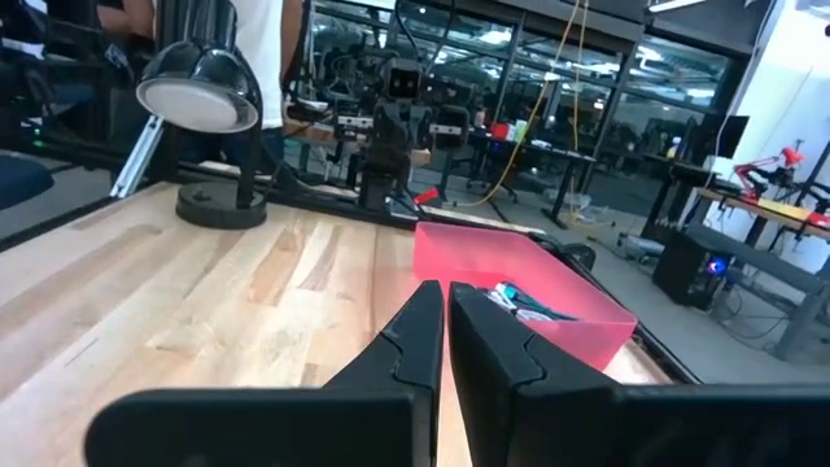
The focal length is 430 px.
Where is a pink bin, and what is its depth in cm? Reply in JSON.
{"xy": [480, 257], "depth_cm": 65.8}
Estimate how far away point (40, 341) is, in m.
0.320
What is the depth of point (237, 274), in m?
0.484
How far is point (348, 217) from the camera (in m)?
0.755
